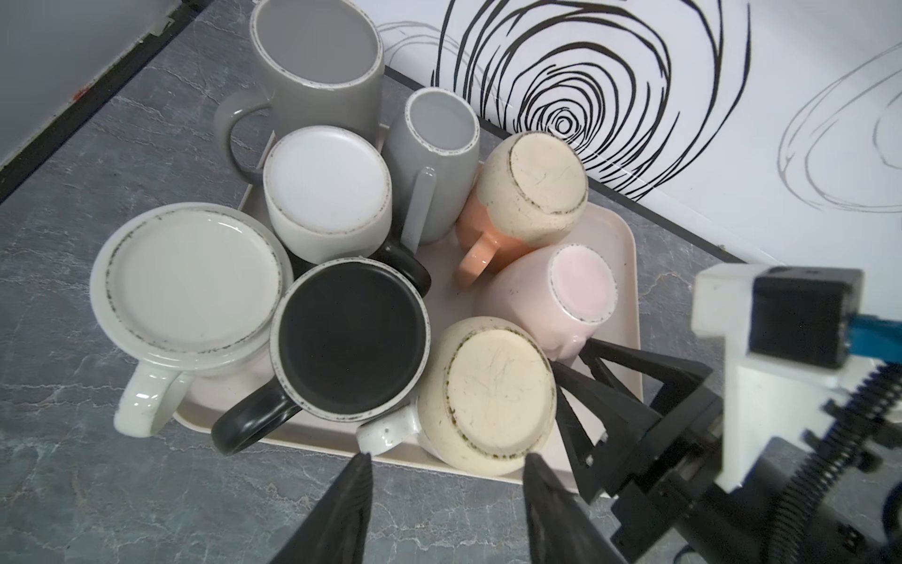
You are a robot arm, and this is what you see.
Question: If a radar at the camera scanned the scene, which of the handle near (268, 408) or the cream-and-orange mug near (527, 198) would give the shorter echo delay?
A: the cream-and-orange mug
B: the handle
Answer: B: the handle

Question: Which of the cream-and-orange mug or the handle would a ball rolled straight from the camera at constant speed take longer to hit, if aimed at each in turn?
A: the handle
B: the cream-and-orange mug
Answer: B: the cream-and-orange mug

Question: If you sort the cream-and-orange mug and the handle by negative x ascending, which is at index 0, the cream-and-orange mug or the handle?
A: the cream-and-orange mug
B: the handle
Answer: A: the cream-and-orange mug

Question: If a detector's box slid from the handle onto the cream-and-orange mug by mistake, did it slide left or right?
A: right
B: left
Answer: A: right

